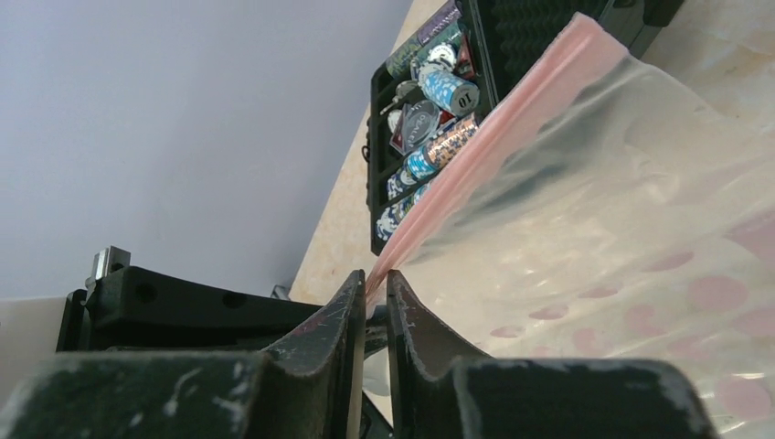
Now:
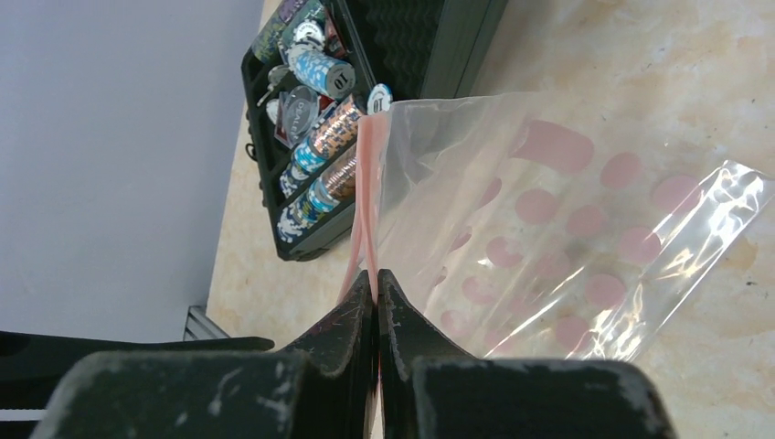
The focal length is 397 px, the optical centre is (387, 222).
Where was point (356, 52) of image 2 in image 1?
[485, 76]
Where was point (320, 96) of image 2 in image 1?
[442, 111]
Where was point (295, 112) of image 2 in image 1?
[415, 123]
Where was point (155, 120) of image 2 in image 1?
[288, 114]
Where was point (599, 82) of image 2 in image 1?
[740, 132]
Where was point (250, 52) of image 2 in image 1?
[383, 67]
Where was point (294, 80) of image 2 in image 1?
[420, 95]
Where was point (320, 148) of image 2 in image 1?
[433, 157]
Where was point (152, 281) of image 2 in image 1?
[251, 253]
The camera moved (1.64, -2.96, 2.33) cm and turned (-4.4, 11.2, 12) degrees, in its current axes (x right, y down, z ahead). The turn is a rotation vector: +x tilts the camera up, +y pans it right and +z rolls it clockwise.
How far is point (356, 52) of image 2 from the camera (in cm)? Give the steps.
Match in image 1: (485, 76)
Lens distortion: small
Corrected for the turn = (485, 76) rotated by (4.4, -11.2, -12) degrees = (372, 34)
Disparity in y = 34 - 52 = -18 px
Pixels from centre = 34 - 222 = -188 px
Depth = (focal length * move down - pixels from centre * move ahead) / disparity = (397 * (-2.96) - (-188) * 2.33) / (-18) = (-1175.12 - (-438.04)) / (-18) = -737.08 / (-18) = 40.9 cm
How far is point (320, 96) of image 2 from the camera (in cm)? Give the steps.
Match in image 1: (442, 111)
Lens distortion: small
Corrected for the turn = (442, 111) rotated by (4.4, -11.2, -12) degrees = (337, 77)
Disparity in y = 77 - 96 = -19 px
Pixels from centre = 77 - 222 = -145 px
Depth = (focal length * move down - pixels from centre * move ahead) / disparity = (397 * (-2.96) - (-145) * 2.33) / (-19) = (-1175.12 - (-337.85)) / (-19) = -837.27 / (-19) = 44.1 cm
